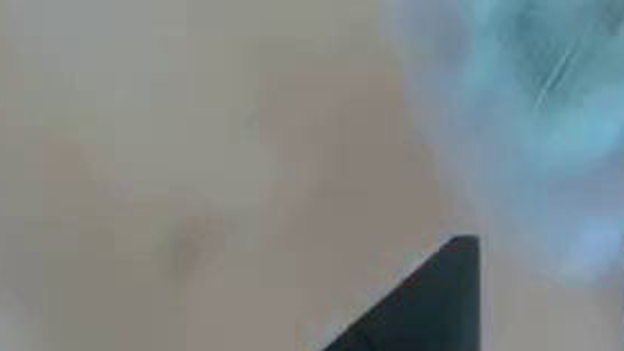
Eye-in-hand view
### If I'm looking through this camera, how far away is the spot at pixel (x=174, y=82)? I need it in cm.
Close to 20.4 centimetres.

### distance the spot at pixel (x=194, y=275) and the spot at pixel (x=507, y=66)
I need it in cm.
My estimate is 10.3 centimetres.

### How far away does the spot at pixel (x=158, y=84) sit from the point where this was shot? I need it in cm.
It's roughly 20.5 centimetres from the lens.

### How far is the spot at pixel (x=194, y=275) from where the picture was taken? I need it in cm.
Somewhere near 21.2 centimetres.

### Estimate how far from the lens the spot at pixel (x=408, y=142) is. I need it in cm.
That's 19.9 centimetres.

